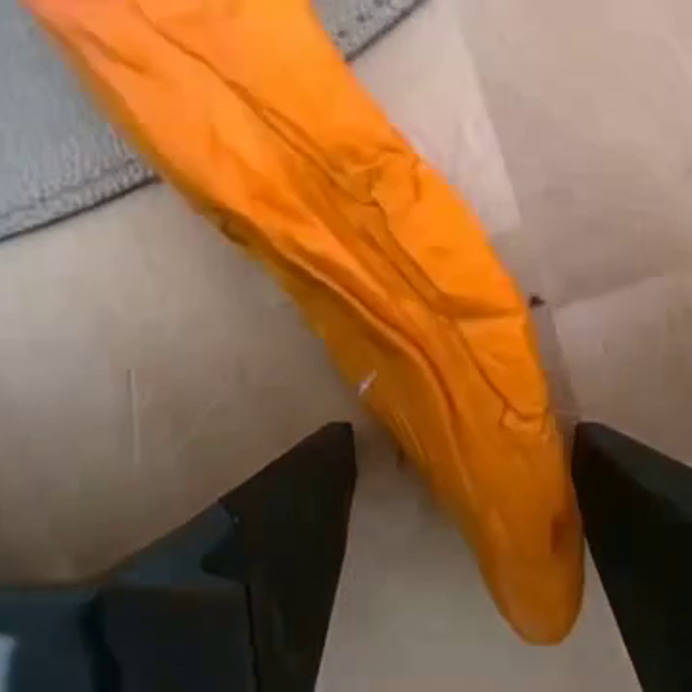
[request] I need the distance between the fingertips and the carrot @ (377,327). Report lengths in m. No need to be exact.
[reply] 0.04 m
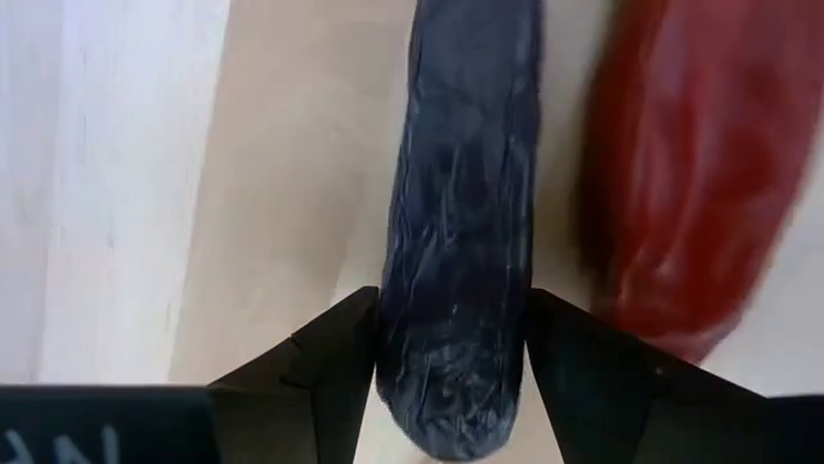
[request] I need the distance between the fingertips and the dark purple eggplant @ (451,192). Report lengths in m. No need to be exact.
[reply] 0.03 m
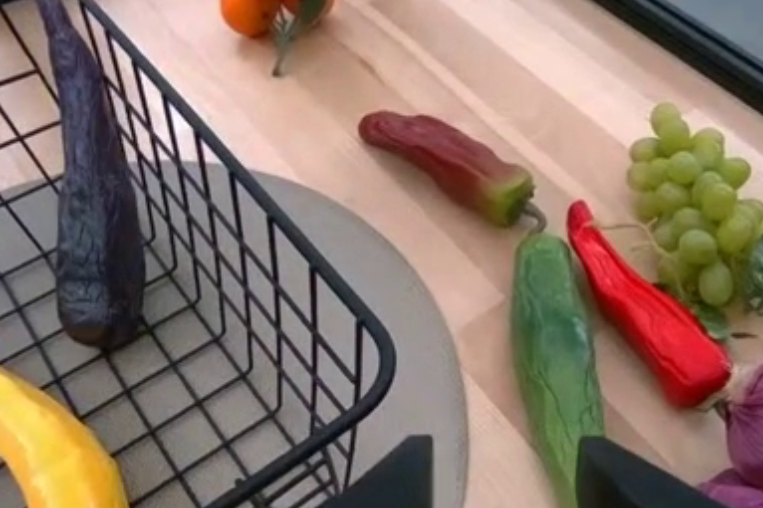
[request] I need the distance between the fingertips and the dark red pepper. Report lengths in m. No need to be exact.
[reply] 0.30 m
